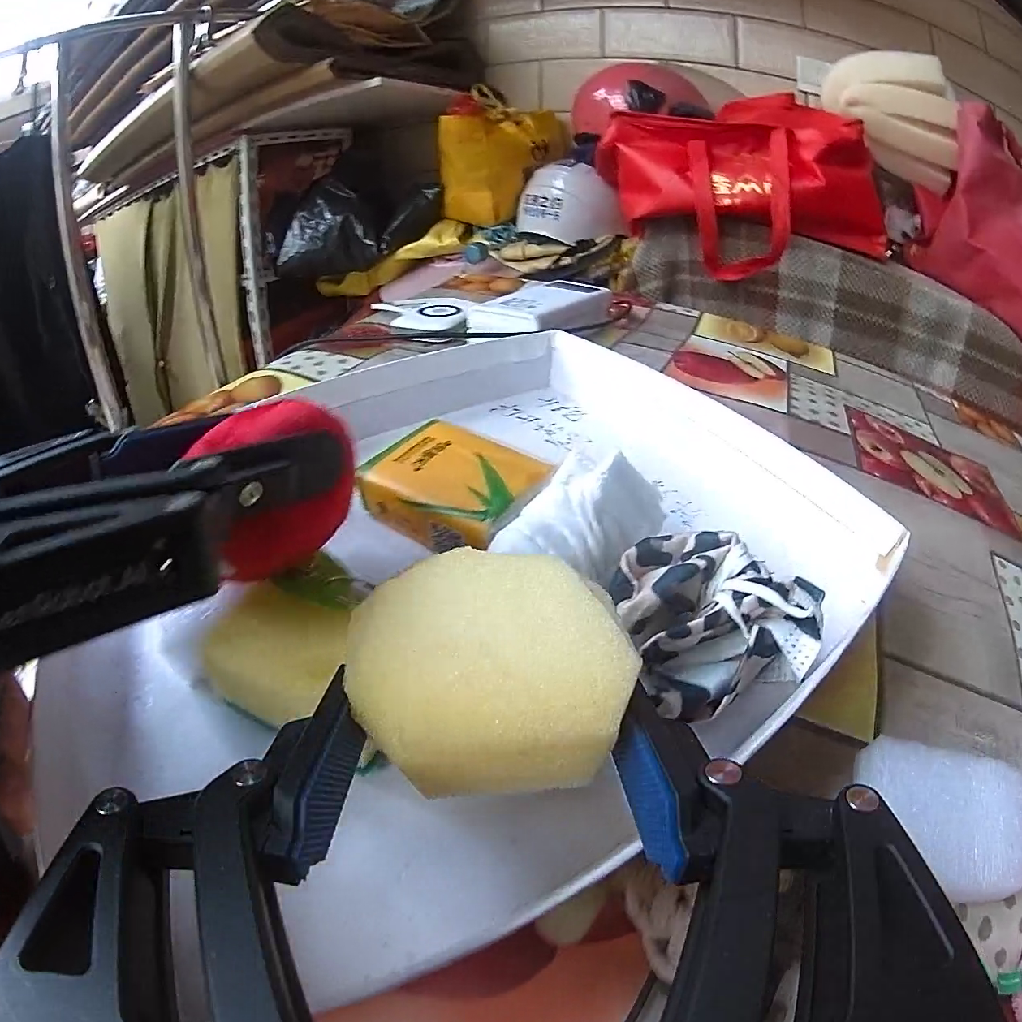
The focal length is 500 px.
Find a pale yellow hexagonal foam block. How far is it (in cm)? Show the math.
Location: (492, 670)
Opposite edges: (345, 678), (641, 663)
Apparent span = √((641 - 345)² + (678 - 663)²) = 296 px
Actual span ≈ 6.4 cm
Depth = focal length × actual span / apparent span = 500 × 6.4 / 296 = 10.8 cm
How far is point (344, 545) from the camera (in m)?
0.210
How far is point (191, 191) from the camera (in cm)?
58.1
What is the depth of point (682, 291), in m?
0.611
